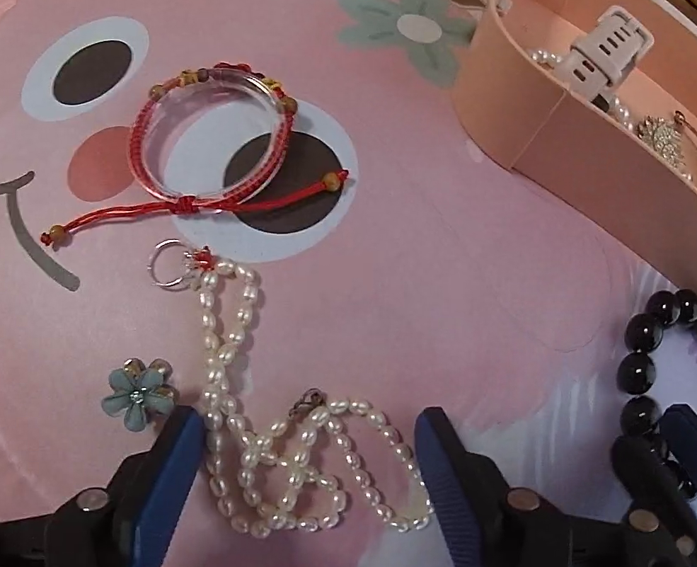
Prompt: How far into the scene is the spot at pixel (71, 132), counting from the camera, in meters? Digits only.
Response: 0.147

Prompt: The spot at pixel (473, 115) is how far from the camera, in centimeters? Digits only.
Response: 15.1

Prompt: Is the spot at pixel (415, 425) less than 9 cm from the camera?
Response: no

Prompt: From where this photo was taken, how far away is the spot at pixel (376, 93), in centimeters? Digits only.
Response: 16.1

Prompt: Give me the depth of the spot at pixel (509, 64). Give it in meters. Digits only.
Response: 0.119

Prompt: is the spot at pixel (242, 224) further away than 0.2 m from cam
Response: no

